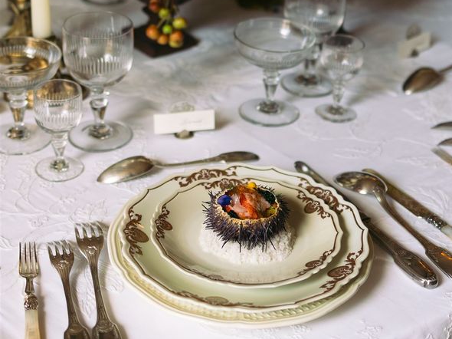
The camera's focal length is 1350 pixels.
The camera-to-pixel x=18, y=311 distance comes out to 4.5 feet.
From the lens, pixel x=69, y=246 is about 4.7 feet away.
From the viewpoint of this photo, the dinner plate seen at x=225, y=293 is 4.5 feet away.
